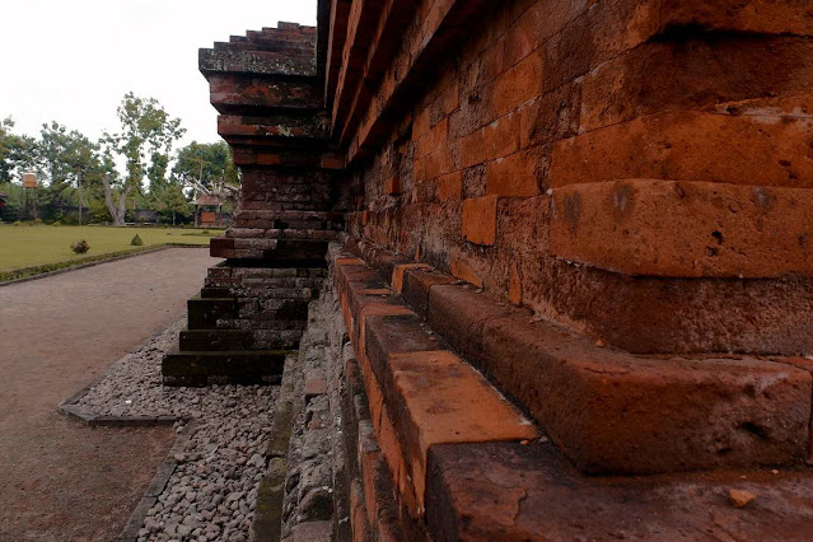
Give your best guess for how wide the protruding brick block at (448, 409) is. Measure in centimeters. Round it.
24
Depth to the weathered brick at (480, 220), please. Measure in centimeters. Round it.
138
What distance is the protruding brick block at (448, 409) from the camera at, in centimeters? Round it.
92
